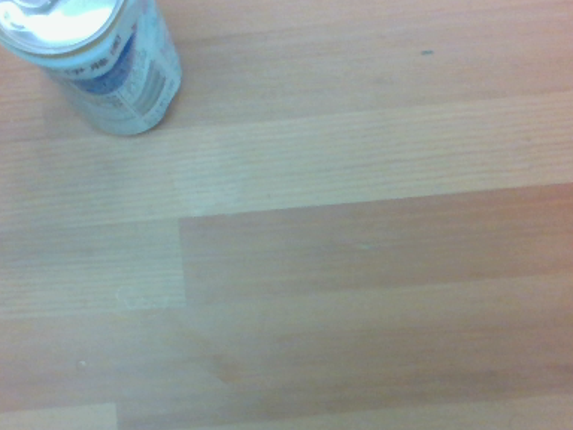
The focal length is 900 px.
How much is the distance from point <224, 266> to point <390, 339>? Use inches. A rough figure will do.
3
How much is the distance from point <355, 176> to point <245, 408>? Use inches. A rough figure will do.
5
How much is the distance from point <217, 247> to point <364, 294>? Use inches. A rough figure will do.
3
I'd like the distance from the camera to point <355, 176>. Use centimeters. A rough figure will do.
42
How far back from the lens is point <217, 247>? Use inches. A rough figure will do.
16
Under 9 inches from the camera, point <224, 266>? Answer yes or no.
no
